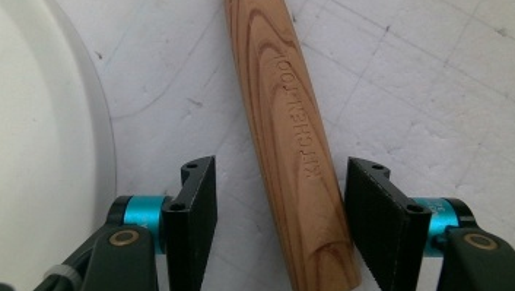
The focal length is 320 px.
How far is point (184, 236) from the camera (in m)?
0.067
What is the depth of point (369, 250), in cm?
8.2
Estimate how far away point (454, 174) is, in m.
0.110
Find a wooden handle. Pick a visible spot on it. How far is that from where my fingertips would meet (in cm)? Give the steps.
Where the fingertips would meet: at (278, 187), depth ≈ 11.4 cm
Wooden handle: at (286, 126), depth ≈ 9.2 cm
Forward = object depth - fingertip depth = 9.2 - 11.4 = -2.2 cm
Right of the fingertips ≈ 0.1 cm
Down from the fingertips ≈ -1.9 cm
Distance = √(forward² + right² + down²) = √((-2.2)² + 0.1² + (-1.9)²) = 2.9 cm
